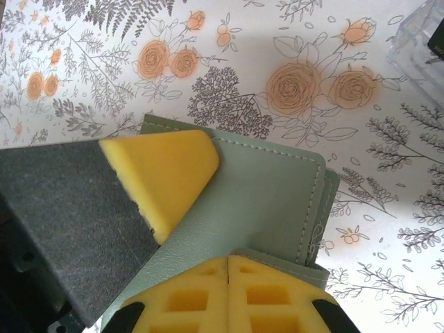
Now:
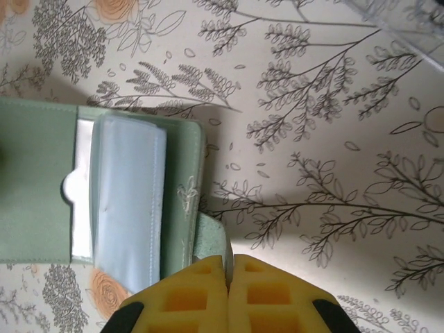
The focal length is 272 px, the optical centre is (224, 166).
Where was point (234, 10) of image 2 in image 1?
[403, 144]
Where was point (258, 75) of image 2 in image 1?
[416, 196]
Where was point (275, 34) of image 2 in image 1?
[437, 171]
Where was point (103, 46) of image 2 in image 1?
[267, 130]
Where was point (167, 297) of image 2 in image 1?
on the gripper
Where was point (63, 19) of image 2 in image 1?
[228, 96]
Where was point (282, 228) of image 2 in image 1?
[418, 313]
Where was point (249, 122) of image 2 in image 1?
[401, 227]
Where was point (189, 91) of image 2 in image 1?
[349, 189]
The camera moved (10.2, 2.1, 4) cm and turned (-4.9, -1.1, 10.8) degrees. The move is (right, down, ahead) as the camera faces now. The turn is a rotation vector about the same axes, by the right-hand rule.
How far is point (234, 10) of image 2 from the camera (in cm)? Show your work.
Same point in image 1: (403, 144)
Lens distortion: small
Corrected for the turn = (403, 144) rotated by (4.9, 1.1, -10.8) degrees = (404, 85)
Parallax in x = 404 − 234 = 170 px
Pixels from centre = 404 − 224 = 180 px
Depth = (focal length × move right − pixels from centre × move ahead) ÷ parallax = (272 × 10.2 − 180 × 4) ÷ 170 = (2774.4 − 720) ÷ 170 = 2054.4 ÷ 170 = 12.1 cm
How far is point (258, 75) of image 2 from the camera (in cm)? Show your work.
Same point in image 1: (416, 196)
Lens distortion: small
Corrected for the turn = (416, 196) rotated by (4.9, 1.1, -10.8) degrees = (424, 136)
Parallax in x = 424 − 258 = 166 px
Pixels from centre = 424 − 224 = 200 px
Depth = (focal length × move right − pixels from centre × move ahead) ÷ parallax = (272 × 10.2 − 200 × 4) ÷ 166 = (2774.4 − 800) ÷ 166 = 1974.4 ÷ 166 = 11.9 cm
